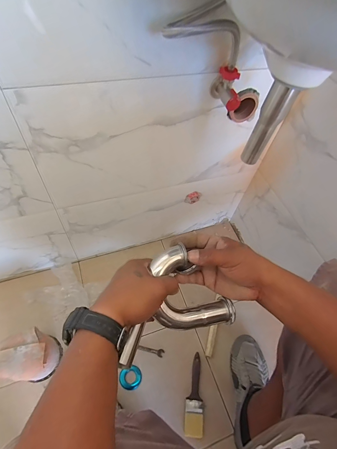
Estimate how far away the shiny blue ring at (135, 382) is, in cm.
70.4
